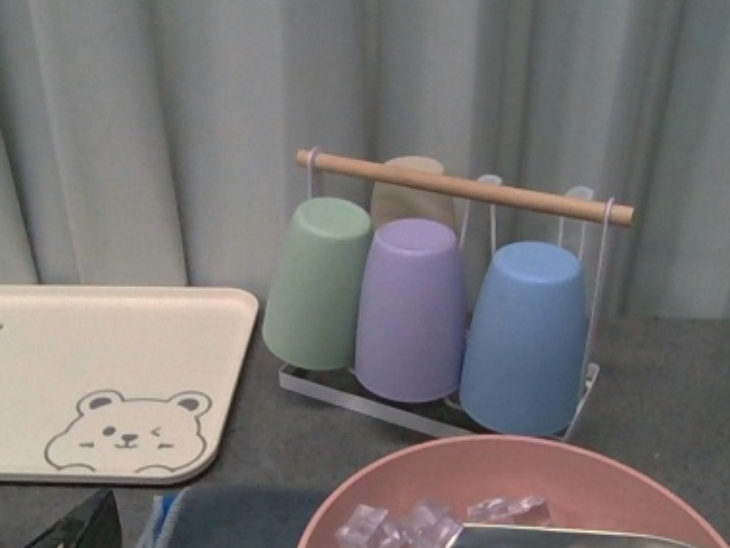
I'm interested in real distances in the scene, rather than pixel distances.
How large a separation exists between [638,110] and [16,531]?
0.585 metres

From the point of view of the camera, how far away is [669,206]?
0.723m

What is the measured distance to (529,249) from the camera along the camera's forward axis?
481mm

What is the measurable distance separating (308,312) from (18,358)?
0.951ft

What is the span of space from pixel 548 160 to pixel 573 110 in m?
0.050

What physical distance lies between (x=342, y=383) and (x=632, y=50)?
0.357m

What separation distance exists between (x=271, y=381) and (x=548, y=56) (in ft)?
1.196

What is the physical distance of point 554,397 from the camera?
0.475 meters

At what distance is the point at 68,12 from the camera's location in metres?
0.609

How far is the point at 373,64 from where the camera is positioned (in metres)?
0.673

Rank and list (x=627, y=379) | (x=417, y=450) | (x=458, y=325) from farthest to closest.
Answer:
(x=627, y=379) > (x=458, y=325) > (x=417, y=450)

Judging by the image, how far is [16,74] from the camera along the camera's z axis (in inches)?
26.07

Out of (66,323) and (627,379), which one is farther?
(66,323)

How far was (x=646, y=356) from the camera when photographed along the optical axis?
0.671 meters

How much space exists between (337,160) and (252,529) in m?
0.281

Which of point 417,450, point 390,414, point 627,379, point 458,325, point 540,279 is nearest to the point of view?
point 417,450

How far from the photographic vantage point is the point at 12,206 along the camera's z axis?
714 millimetres

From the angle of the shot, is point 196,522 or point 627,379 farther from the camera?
point 627,379

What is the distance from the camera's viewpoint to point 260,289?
2.445 ft

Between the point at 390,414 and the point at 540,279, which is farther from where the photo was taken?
the point at 390,414

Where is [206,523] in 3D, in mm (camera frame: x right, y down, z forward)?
(-98, 155, 460)

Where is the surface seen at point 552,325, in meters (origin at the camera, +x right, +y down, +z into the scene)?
(0.111, 0.031, 0.454)

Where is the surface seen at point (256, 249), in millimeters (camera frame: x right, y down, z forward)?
(-102, -22, 724)
